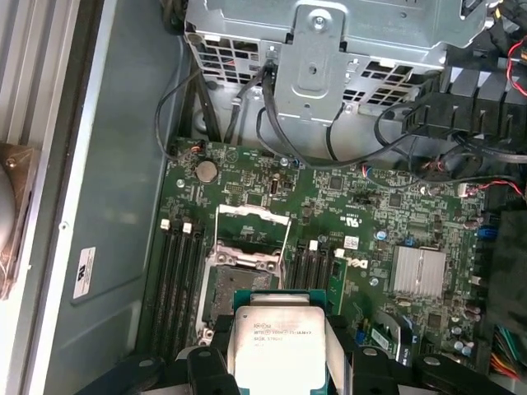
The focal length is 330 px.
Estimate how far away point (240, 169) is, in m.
0.313
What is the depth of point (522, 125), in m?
0.239
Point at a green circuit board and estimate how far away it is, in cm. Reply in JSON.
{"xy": [329, 193], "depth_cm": 31.0}
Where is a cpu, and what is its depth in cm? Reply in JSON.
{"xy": [276, 337], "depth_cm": 15.3}
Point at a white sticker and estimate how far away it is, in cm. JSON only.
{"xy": [84, 273], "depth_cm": 20.1}
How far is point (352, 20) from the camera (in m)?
0.236
